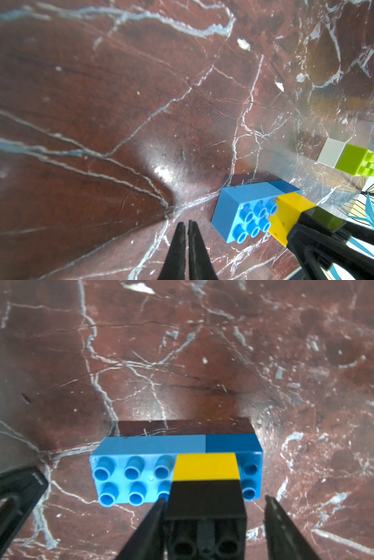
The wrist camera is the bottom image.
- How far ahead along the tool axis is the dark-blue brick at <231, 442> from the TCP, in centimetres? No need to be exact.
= 3
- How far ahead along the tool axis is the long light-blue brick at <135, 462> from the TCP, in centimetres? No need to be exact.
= 2
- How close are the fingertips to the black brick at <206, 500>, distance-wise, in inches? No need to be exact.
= 1
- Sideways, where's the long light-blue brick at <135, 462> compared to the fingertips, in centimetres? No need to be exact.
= left by 4
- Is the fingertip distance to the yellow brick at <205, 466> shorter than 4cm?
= yes
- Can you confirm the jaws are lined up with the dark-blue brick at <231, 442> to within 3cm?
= yes
